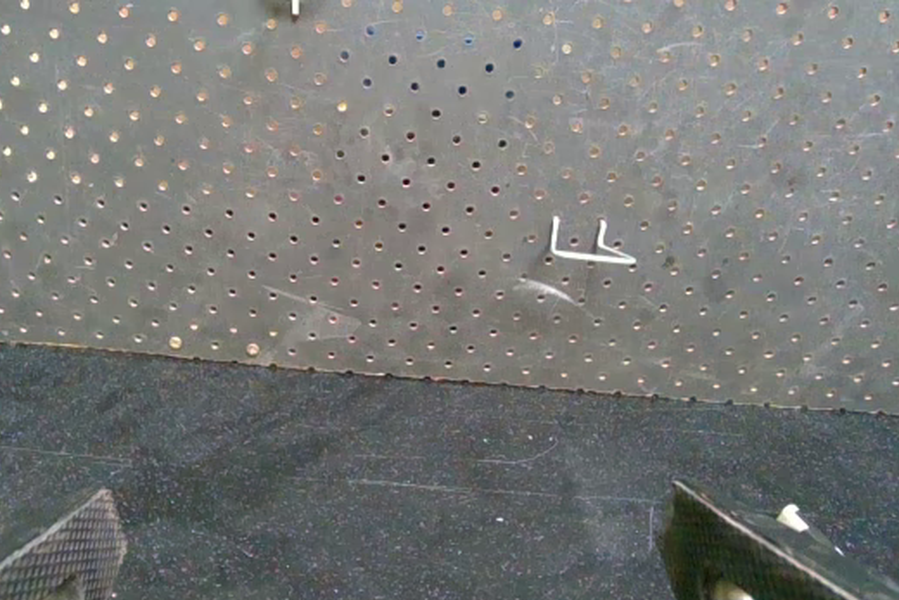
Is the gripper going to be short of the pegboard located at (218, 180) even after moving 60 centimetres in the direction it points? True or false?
false
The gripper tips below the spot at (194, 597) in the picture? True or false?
false
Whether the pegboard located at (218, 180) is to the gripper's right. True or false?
false
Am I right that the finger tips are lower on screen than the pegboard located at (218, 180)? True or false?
true
